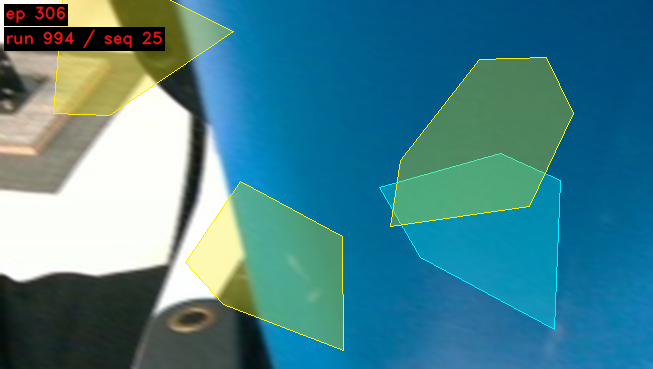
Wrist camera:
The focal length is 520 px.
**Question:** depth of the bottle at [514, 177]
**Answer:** 4.1 cm

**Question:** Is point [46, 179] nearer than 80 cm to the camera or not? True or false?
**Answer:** false

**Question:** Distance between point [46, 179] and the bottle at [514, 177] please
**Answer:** 132.9 cm

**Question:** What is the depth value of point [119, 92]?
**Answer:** 146.3 cm

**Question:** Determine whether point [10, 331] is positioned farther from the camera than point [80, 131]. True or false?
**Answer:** false

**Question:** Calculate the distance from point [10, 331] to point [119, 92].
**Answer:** 123.1 cm

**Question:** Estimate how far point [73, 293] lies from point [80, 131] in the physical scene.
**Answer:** 108.8 cm

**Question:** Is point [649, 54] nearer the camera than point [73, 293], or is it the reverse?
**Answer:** point [649, 54]

